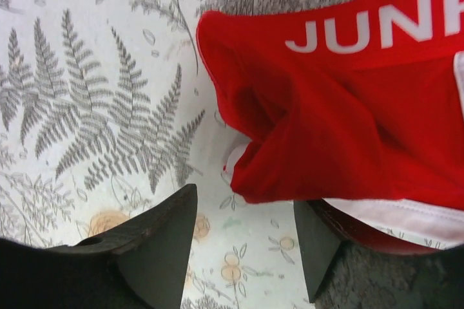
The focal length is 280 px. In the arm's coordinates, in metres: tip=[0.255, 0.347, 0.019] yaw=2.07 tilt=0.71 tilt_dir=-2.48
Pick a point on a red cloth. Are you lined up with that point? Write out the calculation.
Red cloth: pixel (348, 117)
Where the gripper would land, going straight down: (244, 190)
Gap right in the image ≈ 0.048 m
Gap up in the image ≈ 0.040 m
Image right, in the arm's axes = (cos(yaw), sin(yaw)) = (cos(2.07), sin(2.07)) = (-0.479, 0.878)
Image up, in the arm's axes = (-sin(yaw), cos(yaw)) = (-0.878, -0.479)
Move = gap right × image right + gap up × image up = 0.048 × (-0.479, 0.878) + 0.040 × (-0.878, -0.479) = (-0.058, 0.023) m
Goal = tip + move = (0.255, 0.347) + (-0.058, 0.023) = (0.197, 0.370) m
Distance to move = √((-0.058)² + 0.023²) = 0.062 m
Lined up (within 0.02 m)? 0.062 ≥ 0.02, so no
